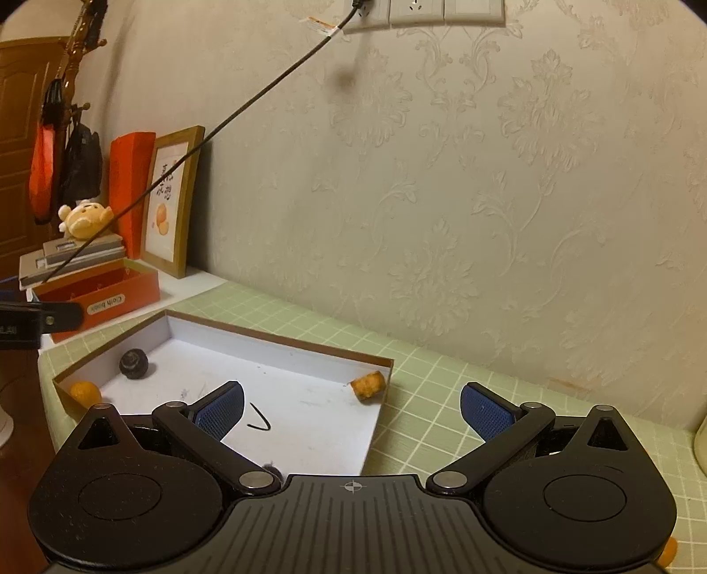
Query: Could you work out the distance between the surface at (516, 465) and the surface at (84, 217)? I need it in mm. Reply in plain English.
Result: The segment joining the surface at (516, 465) and the surface at (84, 217) has a length of 1084 mm.
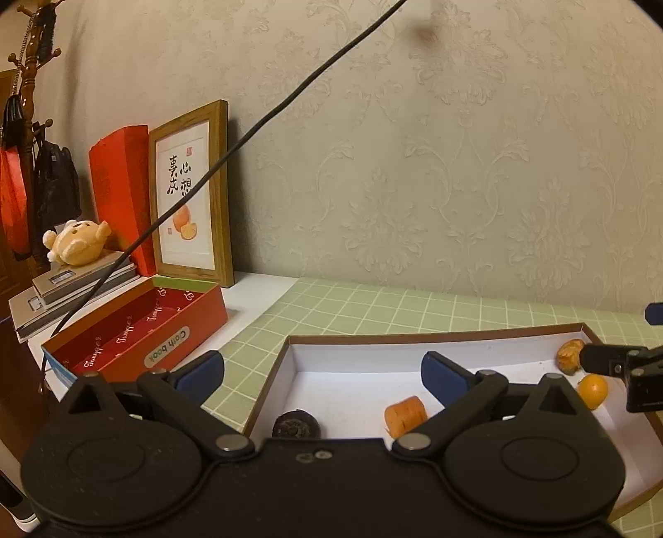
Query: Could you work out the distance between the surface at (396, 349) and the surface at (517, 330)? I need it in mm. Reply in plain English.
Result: The segment joining the surface at (396, 349) and the surface at (517, 330) has a length of 132 mm.
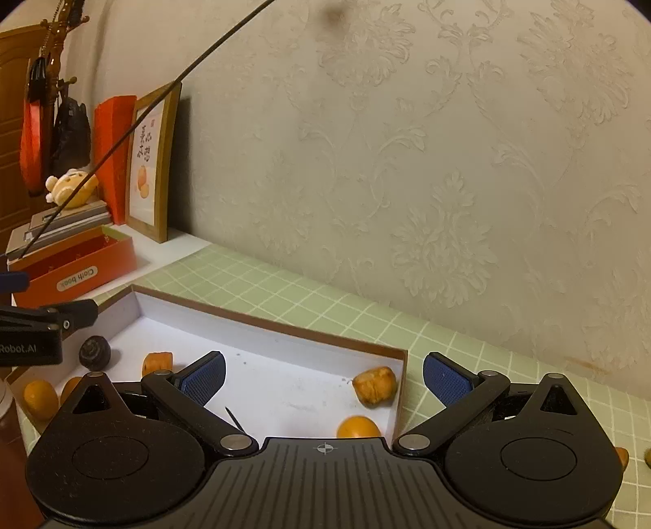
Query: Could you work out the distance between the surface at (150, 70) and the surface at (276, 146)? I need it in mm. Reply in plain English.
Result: The segment joining the surface at (150, 70) and the surface at (276, 146) has a length of 551 mm.
